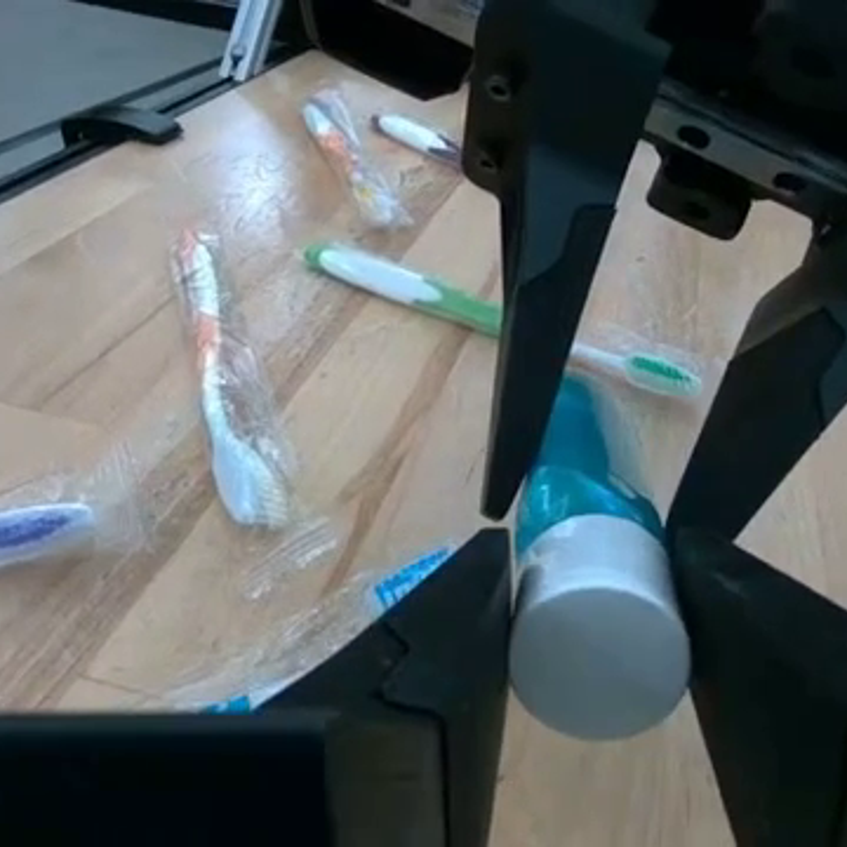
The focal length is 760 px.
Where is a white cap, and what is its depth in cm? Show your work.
Position in the image: (598, 662)
Endpoints: (599, 516), (599, 737)
Span in pixels = 737 - 516 = 221 px
Actual span ≈ 2.8 cm
Distance from the camera = focal length * actual span / span in pixels = 760 * 2.8 / 221 = 9.6 cm
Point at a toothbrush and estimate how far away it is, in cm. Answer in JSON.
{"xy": [342, 262], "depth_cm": 33.4}
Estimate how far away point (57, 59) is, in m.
0.52
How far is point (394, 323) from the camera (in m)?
0.32
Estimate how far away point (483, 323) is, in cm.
31.7
